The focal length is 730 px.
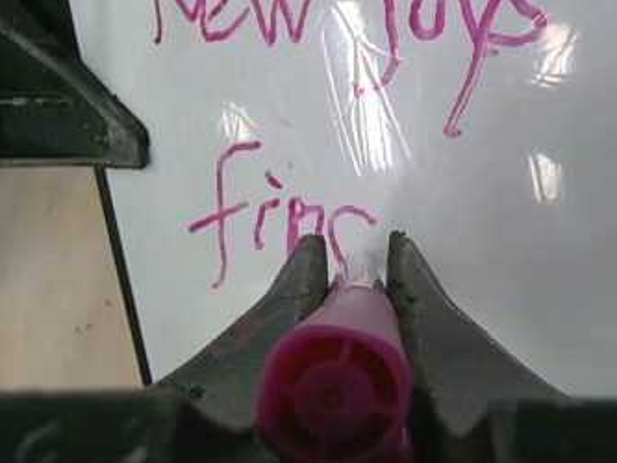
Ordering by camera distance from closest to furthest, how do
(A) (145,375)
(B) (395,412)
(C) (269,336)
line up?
1. (B) (395,412)
2. (C) (269,336)
3. (A) (145,375)

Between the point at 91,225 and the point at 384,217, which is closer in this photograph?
the point at 384,217

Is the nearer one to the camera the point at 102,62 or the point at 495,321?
the point at 495,321

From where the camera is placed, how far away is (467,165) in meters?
0.192

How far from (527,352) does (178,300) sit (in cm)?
13.7

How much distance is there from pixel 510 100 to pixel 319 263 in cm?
8.1

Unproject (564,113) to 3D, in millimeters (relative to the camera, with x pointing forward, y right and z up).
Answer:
(172, 63, 29)

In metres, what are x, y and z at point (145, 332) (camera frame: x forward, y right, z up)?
(0.302, -0.064, -0.039)

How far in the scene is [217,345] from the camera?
0.094 meters

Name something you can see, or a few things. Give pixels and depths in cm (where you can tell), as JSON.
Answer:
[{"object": "part letter", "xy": [277, 221], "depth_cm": 24.1}, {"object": "pink-capped marker", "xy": [332, 397]}]

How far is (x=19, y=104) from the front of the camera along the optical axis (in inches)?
10.57

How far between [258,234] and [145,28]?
0.258ft

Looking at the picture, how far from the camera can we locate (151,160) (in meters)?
0.265

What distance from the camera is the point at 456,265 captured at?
0.676 feet

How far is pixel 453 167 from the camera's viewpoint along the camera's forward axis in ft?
0.640

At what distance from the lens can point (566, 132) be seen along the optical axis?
173 mm

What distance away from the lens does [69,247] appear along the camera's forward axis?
418 mm

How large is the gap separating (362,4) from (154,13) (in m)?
0.080
